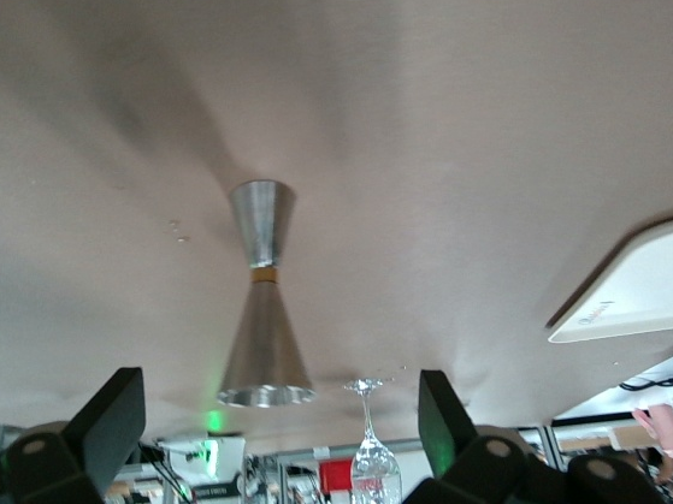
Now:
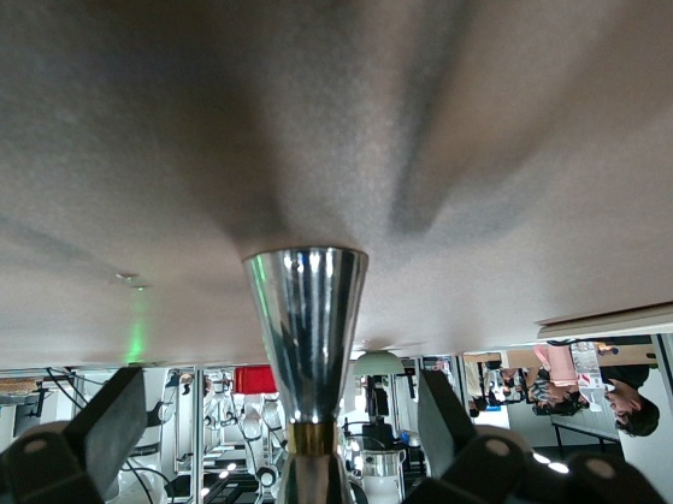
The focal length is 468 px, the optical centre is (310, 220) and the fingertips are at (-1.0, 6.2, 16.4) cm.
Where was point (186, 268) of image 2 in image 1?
[202, 211]
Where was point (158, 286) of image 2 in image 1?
[193, 237]
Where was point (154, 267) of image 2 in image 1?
[185, 207]
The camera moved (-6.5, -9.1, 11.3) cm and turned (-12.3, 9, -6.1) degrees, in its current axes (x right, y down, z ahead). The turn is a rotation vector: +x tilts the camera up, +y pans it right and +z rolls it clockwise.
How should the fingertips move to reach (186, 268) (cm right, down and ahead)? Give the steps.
In image 1: (202, 211)
Lens distortion: small
Corrected for the turn = (202, 211) rotated by (12.3, -9, 6.1) degrees = (123, 89)
Disparity in y = 89 − 268 = -179 px
Pixels from centre = 89 − 220 = -131 px
Depth = (focal length × move down − pixels from centre × move ahead) / disparity = (468 × (-9.1) − (-131) × 11.3) / (-179) = (-4258.8 − (-1480.3)) / (-179) = -2778.5 / (-179) = 15.5 cm
Right of the camera = (x − centre x) × depth / focal length = (186 − 310) × 15.5 / 468 = -4.1 cm
Down from the camera = (y − centre y) × depth / focal length = (268 − 220) × 15.5 / 468 = 1.6 cm
From the fingertips = (right, down, depth) − fingertips = (-4.1, 1.6, 15.5) − (-1.0, 6.2, 16.4) = (-3.1, -4.6, -0.9) cm
If I closed now, would that point be between the fingertips? no
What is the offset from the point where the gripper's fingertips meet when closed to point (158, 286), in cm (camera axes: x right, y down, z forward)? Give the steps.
In image 1: (193, 237)
Lens distortion: small
Corrected for the turn = (193, 237) rotated by (12.3, -9, 6.1) degrees = (112, 116)
Disparity in y = 116 − 286 = -170 px
Pixels from centre = 116 − 220 = -104 px
Depth = (focal length × move down − pixels from centre × move ahead) / disparity = (468 × (-9.1) − (-104) × 11.3) / (-170) = (-4258.8 − (-1175.2)) / (-170) = -3083.6 / (-170) = 18.1 cm
Right of the camera = (x − centre x) × depth / focal length = (158 − 310) × 18.1 / 468 = -5.9 cm
Down from the camera = (y − centre y) × depth / focal length = (286 − 220) × 18.1 / 468 = 2.6 cm
From the fingertips = (right, down, depth) − fingertips = (-5.9, 2.6, 18.1) − (-1.0, 6.2, 16.4) = (-4.9, -3.6, 1.7) cm
If I closed now, would that point be between the fingertips? no
